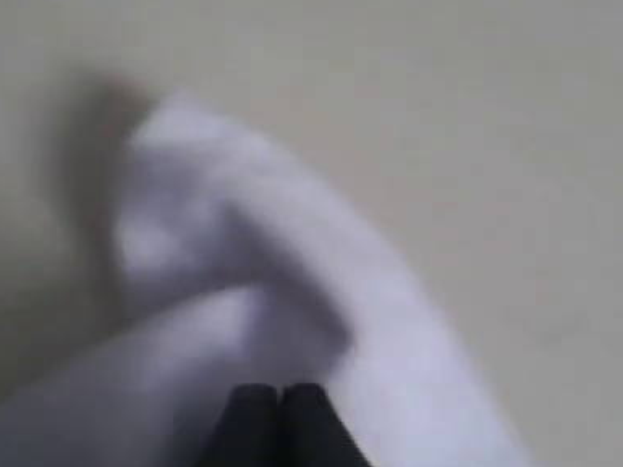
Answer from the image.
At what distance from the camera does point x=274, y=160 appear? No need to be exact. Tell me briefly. Measured from the camera, point x=274, y=160 is 167 mm away.
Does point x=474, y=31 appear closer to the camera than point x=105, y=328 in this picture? no
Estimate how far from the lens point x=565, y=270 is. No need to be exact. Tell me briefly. The range from the camera to point x=565, y=270 is 171 mm.
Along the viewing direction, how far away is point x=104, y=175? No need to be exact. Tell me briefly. In this image, the depth of point x=104, y=175 is roughly 161 mm.
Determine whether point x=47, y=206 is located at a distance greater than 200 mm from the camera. no
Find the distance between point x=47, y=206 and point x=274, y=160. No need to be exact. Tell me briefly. The Euclidean distance from point x=47, y=206 to point x=274, y=160 measures 47 mm.
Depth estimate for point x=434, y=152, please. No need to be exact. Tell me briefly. From the viewpoint of this photo, point x=434, y=152 is 177 mm away.
